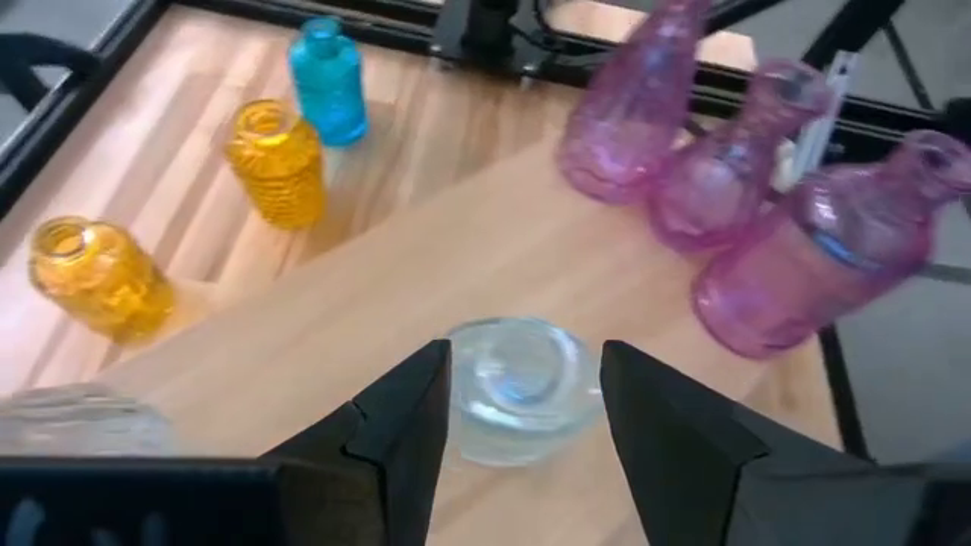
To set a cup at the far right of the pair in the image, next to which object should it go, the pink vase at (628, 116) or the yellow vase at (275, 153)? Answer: the pink vase
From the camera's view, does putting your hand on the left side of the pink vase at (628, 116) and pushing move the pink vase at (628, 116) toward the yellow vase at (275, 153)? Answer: no
